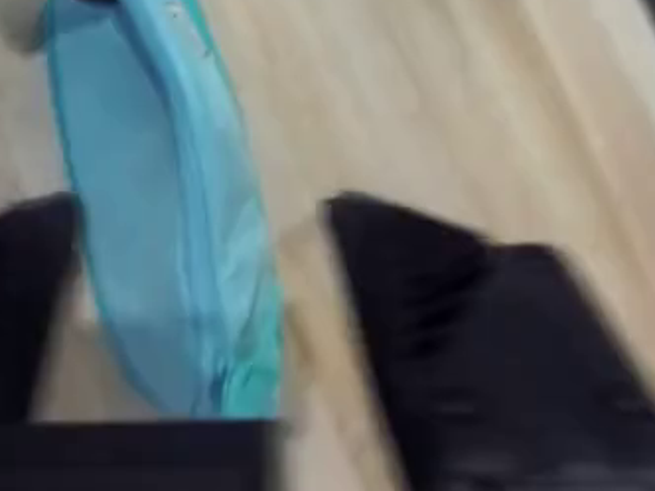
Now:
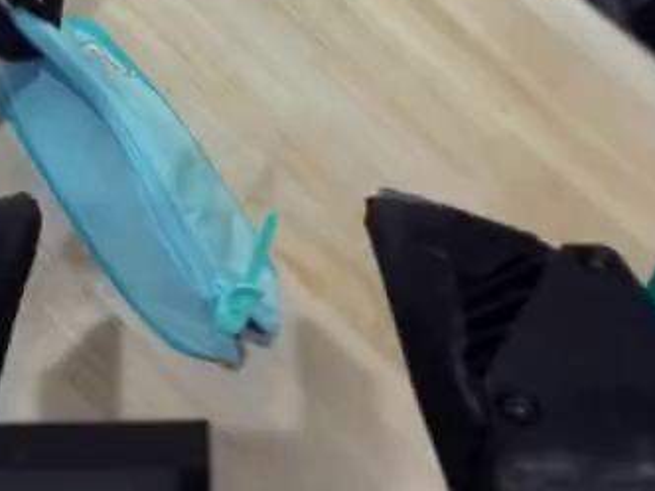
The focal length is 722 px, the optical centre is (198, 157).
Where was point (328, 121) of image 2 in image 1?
[399, 191]
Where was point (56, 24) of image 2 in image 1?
out of view
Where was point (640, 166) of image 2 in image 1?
out of view
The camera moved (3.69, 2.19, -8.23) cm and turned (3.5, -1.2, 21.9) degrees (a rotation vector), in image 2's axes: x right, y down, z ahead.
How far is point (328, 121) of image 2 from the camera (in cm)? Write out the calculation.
Same point in image 1: (399, 191)
Lens distortion: small
Corrected for the turn = (399, 191) rotated by (-3.5, 1.2, -21.9) degrees = (422, 154)
Shift in x = 422 - 328 = 94 px
Pixels from centre = 422 - 198 = 224 px
Depth = (focal length * move right - pixels from centre * move ahead) / shift = (722 * 3.69 - 224 * (-8.23)) / 94 = (2664.18 - (-1843.52)) / 94 = 4507.7 / 94 = 48.0 cm
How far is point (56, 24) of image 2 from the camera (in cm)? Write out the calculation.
Same point in image 1: out of view, so can't triangulate
Depth by eye: about 38.8 cm
